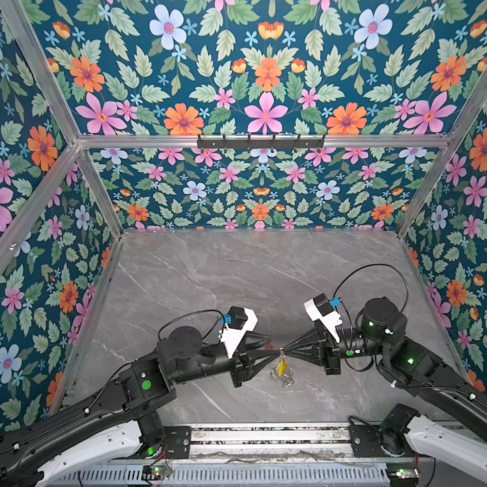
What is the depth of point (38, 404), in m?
0.814
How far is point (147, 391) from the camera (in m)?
0.493
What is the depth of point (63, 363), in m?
0.926
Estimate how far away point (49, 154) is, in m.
0.856
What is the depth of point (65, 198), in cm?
93.0
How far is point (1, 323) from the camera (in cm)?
69.9
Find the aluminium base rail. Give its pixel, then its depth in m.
(274, 443), 0.768 m
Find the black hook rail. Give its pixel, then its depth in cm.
(224, 144), 93.7 cm
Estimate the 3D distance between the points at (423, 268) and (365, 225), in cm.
27.3
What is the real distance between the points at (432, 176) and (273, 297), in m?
0.697
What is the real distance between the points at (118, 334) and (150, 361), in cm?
48.5
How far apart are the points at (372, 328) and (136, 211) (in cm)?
98.8
